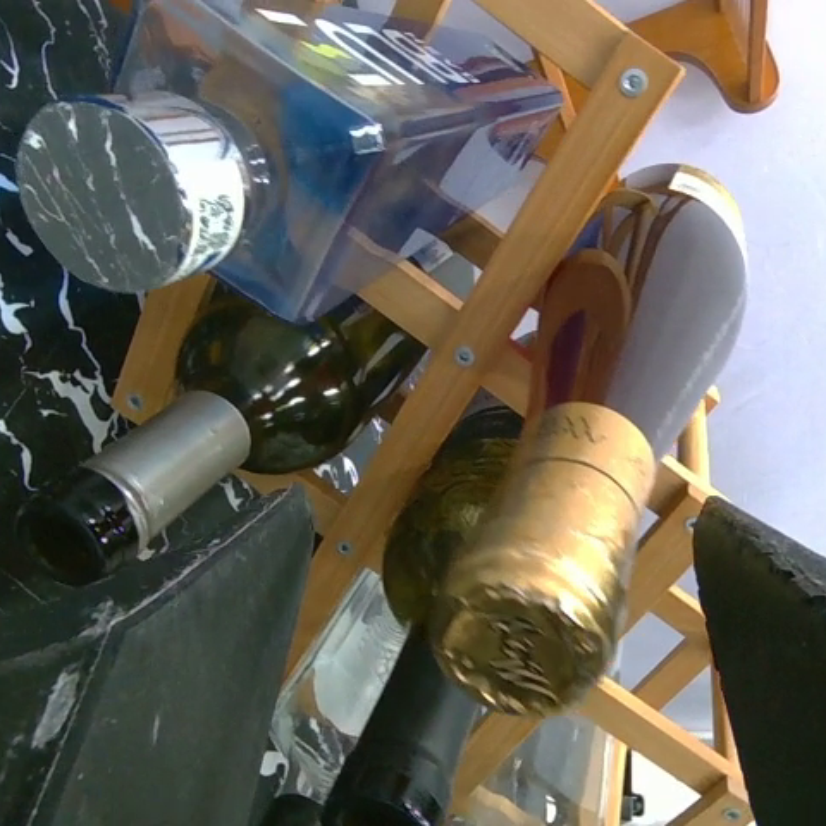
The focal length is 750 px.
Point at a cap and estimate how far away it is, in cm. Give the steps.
Location: (133, 181)
Endpoints: (128, 98), (136, 290)
Span in the image = sqrt((136 - 128)^2 + (290 - 98)^2) = 192 px
Real span: about 3.2 cm
Depth = focal length * real span / span in the image = 750 * 3.2 / 192 = 12.5 cm
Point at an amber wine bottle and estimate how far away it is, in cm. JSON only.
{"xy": [286, 382], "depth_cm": 25.4}
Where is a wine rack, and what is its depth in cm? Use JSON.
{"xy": [615, 69], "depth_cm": 21.4}
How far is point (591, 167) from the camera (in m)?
0.226
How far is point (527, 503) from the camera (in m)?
0.122
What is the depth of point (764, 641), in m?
0.108
